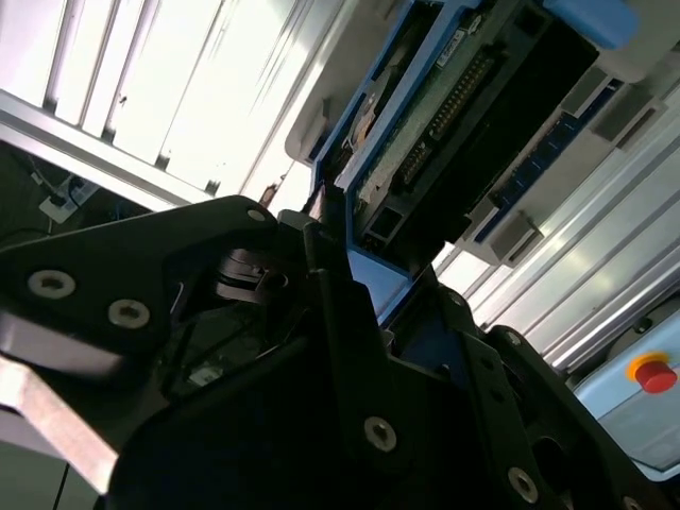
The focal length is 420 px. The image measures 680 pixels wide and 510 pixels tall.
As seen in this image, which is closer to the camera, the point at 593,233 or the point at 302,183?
the point at 302,183

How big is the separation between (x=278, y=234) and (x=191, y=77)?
0.214 meters

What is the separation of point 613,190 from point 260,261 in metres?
0.329

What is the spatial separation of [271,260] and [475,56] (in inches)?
2.92

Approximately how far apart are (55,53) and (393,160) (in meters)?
0.265

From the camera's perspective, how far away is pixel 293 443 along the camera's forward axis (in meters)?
0.066

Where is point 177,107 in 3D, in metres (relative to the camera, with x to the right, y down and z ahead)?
(-0.111, -0.100, 0.291)

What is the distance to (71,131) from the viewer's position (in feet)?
0.968

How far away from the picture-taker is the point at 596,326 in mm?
410

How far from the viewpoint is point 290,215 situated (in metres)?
0.129

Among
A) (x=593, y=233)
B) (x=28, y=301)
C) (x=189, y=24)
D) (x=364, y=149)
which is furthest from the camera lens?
(x=593, y=233)

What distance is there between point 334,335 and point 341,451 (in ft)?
0.076

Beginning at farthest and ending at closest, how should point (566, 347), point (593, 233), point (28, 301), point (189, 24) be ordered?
point (566, 347), point (593, 233), point (189, 24), point (28, 301)

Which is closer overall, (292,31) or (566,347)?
(292,31)

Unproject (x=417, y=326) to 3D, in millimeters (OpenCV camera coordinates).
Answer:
(24, 23, 128)

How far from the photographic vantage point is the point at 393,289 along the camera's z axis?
0.133 metres

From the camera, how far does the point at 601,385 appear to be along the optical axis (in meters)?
0.395

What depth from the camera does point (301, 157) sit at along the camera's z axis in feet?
0.987

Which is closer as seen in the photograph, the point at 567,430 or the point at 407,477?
the point at 407,477

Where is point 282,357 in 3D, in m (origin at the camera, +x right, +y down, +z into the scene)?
(-0.011, 0.020, 0.080)

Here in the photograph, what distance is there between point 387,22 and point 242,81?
101 millimetres

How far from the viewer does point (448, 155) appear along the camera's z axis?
0.385ft

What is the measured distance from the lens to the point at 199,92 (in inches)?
11.25
